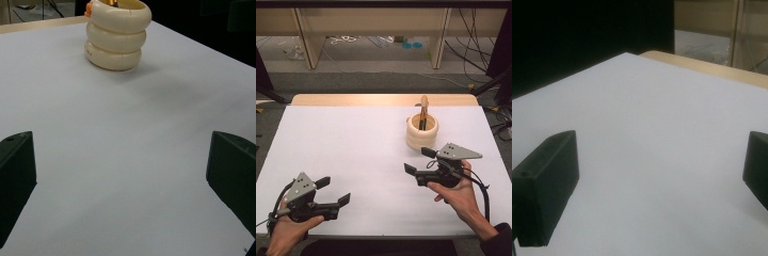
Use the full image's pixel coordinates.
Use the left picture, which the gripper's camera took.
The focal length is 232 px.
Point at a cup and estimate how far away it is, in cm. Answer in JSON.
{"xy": [117, 40], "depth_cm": 35.5}
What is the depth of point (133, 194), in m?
0.224
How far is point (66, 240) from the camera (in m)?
0.183
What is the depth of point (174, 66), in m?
0.446
